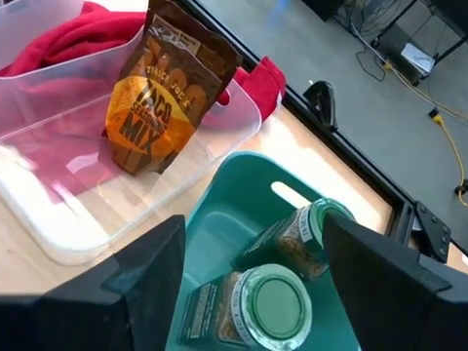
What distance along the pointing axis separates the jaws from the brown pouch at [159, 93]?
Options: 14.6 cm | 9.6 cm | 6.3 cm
14.6 cm
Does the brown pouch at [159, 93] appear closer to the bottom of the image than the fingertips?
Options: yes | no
no
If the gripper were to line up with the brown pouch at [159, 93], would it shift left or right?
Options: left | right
left
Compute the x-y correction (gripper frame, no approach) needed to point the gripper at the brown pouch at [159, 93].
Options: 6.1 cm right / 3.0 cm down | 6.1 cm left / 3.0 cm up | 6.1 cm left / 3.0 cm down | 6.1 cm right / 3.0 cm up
6.1 cm left / 3.0 cm up
